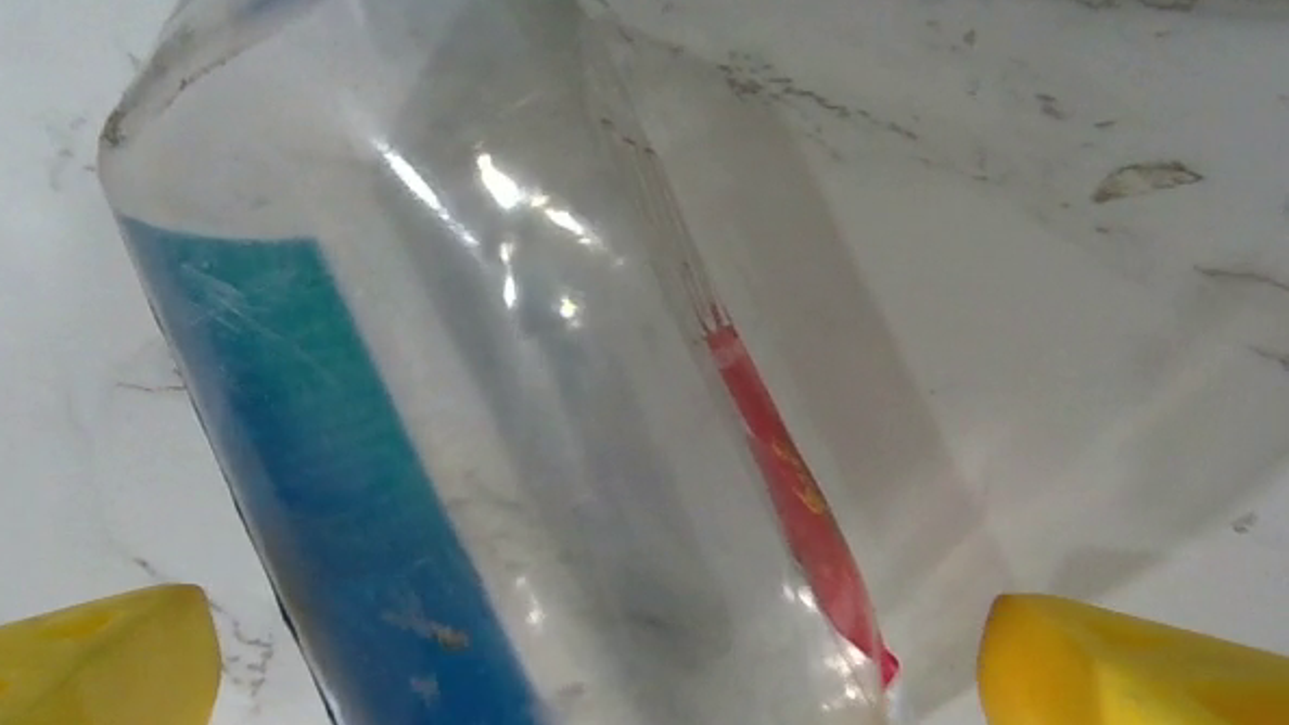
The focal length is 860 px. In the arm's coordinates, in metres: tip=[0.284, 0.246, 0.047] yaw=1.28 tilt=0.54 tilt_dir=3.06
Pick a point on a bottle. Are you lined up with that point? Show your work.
Bottle: pixel (374, 77)
Going straight down, the gripper lands at: (628, 570)
Offset right in the picture ≈ -0.025 m
Offset up in the picture ≈ 0.062 m
Picture right, in the arm's axes = (cos(yaw), sin(yaw)) = (cos(1.28), sin(1.28)) = (0.287, 0.958)
Picture up, in the arm's axes = (-sin(yaw), cos(yaw)) = (-0.958, 0.287)
Move = offset right · picture right + offset up · picture up = -0.025 · (0.287, 0.958) + 0.062 · (-0.958, 0.287) = (-0.067, -0.006) m
Target = tip + move = (0.284, 0.246) + (-0.067, -0.006) = (0.217, 0.240) m
Length of the move = √((-0.067)² + (-0.006)²) = 0.067 m
Lined up (within 0.02 m)? 0.067 ≥ 0.02, so no
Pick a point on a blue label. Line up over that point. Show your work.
Blue label: pixel (385, 602)
Going straight down, the gripper lands at: (628, 570)
Offset right in the picture ≈ -0.022 m
Offset up in the picture ≈ 0.004 m
Picture right, in the arm's axes = (cos(yaw), sin(yaw)) = (cos(1.28), sin(1.28)) = (0.287, 0.958)
Picture up, in the arm's axes = (-sin(yaw), cos(yaw)) = (-0.958, 0.287)
Move = offset right · picture right + offset up · picture up = -0.022 · (0.287, 0.958) + 0.004 · (-0.958, 0.287) = (-0.010, -0.020) m
Target = tip + move = (0.284, 0.246) + (-0.010, -0.020) = (0.274, 0.226) m
Length of the move = √((-0.010)² + (-0.020)²) = 0.022 m
Lined up before moving (within 0.02 m)? 0.022 ≥ 0.02, so no
